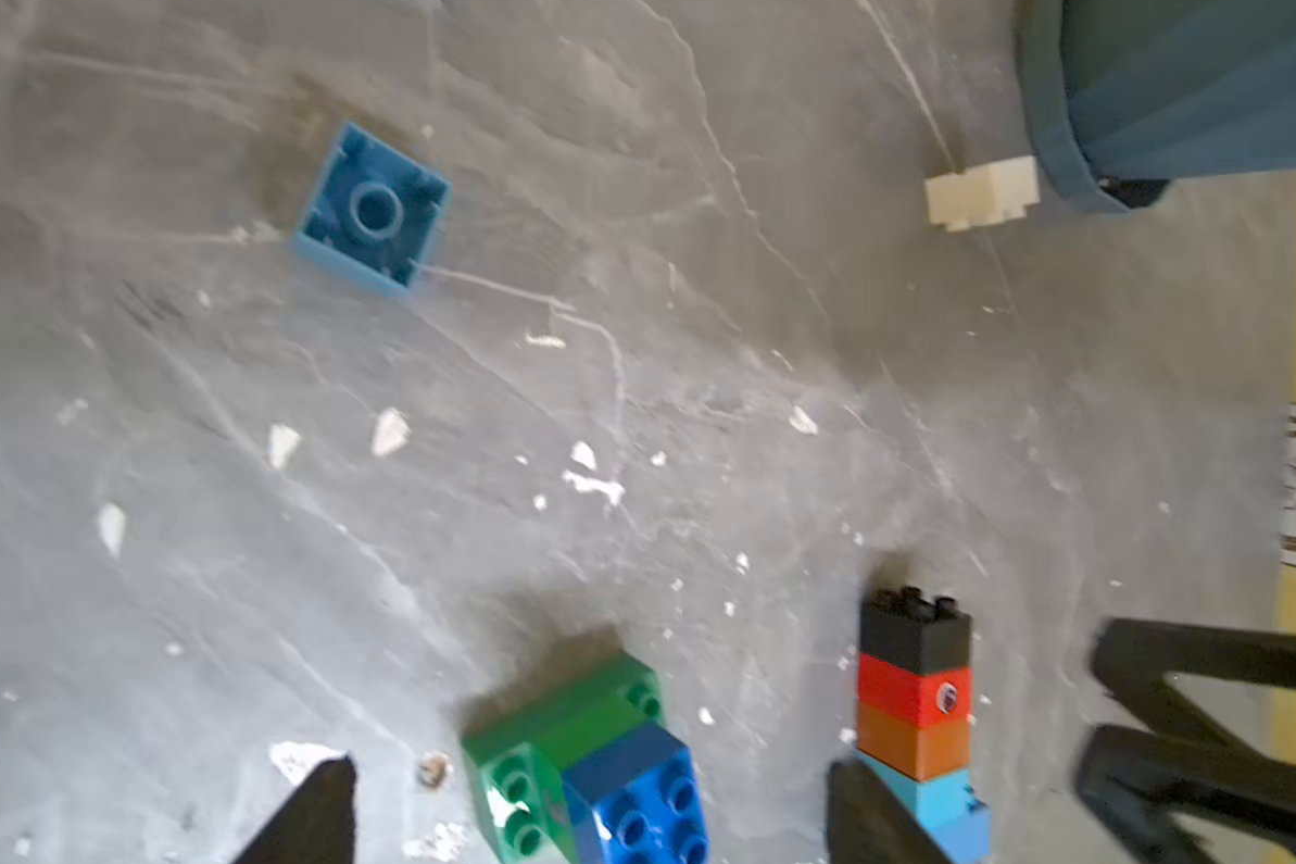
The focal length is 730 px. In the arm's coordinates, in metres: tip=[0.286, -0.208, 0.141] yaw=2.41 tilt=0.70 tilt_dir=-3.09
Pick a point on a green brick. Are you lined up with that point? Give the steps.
Green brick: pixel (520, 755)
Spot straight below the gripper: (346, 583)
Offset right in the picture: about 0.046 m
Offset up in the picture: about -0.050 m
Picture right, in the arm's axes = (cos(yaw), sin(yaw)) = (cos(2.41), sin(2.41)) = (-0.744, 0.668)
Picture up, in the arm's axes = (-sin(yaw), cos(yaw)) = (-0.668, -0.744)
Move = offset right * picture right + offset up * picture up = 0.046 * (-0.744, 0.668) + (-0.050) * (-0.668, -0.744) = (-0.001, 0.068) m
Goal = tip + move = (0.286, -0.208) + (-0.001, 0.068) = (0.285, -0.140) m
Distance to move = sqrt((-0.001)^2 + 0.068^2) = 0.068 m
Lined up (within 0.02 m)? 0.068 >= 0.02, so no
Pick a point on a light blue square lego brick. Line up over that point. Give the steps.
Light blue square lego brick: pixel (368, 226)
Spot straight below the gripper: (346, 583)
Offset right in the picture: about 0.003 m
Offset up in the picture: about 0.093 m
Picture right, in the arm's axes = (cos(yaw), sin(yaw)) = (cos(2.41), sin(2.41)) = (-0.744, 0.668)
Picture up, in the arm's axes = (-sin(yaw), cos(yaw)) = (-0.668, -0.744)
Move = offset right * picture right + offset up * picture up = 0.003 * (-0.744, 0.668) + 0.093 * (-0.668, -0.744) = (-0.064, -0.067) m
Goal = tip + move = (0.286, -0.208) + (-0.064, -0.067) = (0.222, -0.275) m
Distance to move = sqrt((-0.064)^2 + (-0.067)^2) = 0.093 m
Lined up before the move (within 0.02 m)? 0.093 >= 0.02, so no
